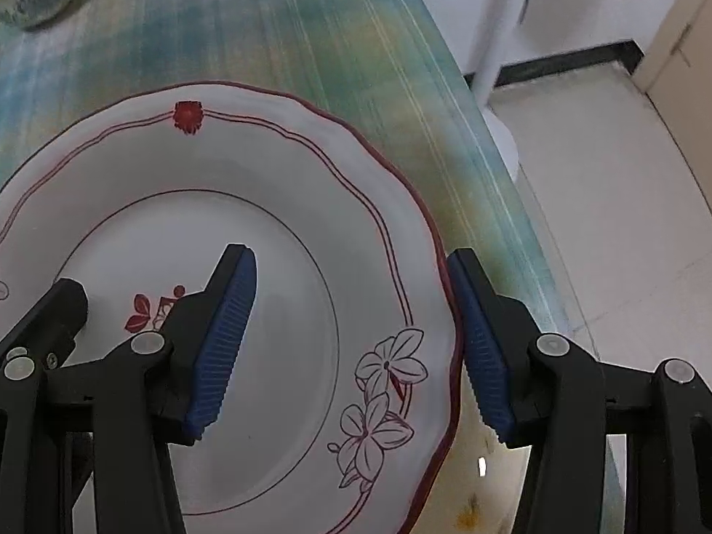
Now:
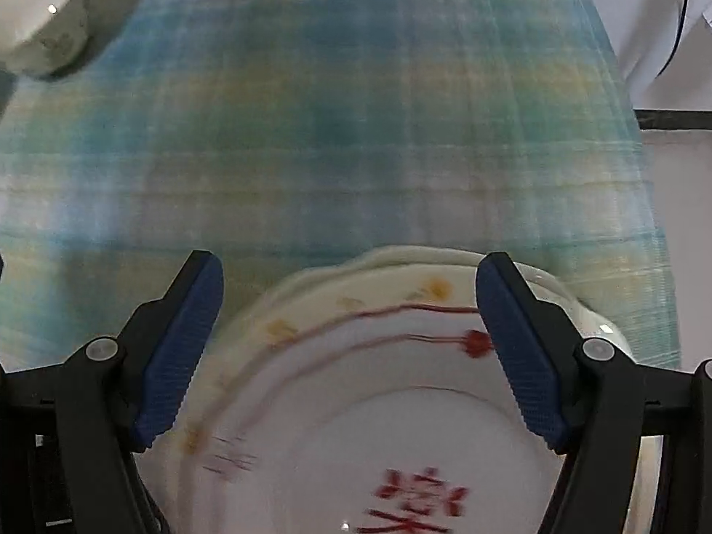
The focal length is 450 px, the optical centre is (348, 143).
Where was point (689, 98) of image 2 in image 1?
[571, 38]
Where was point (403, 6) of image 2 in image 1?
[211, 11]
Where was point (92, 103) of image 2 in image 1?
out of view
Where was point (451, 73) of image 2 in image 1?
[255, 58]
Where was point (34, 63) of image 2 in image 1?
out of view
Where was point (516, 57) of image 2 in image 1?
[317, 28]
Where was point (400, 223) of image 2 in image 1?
hidden
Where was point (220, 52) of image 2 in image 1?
[63, 92]
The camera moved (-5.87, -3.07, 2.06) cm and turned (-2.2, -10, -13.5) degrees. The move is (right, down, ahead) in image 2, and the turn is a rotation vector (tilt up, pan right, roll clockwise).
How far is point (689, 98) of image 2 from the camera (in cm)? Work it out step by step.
Same point in image 1: (571, 38)
Lens distortion: too large to triangulate
Depth: about 88.9 cm
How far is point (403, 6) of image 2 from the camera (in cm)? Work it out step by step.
Same point in image 1: (211, 11)
Lens distortion: too large to triangulate
Depth: about 30.4 cm
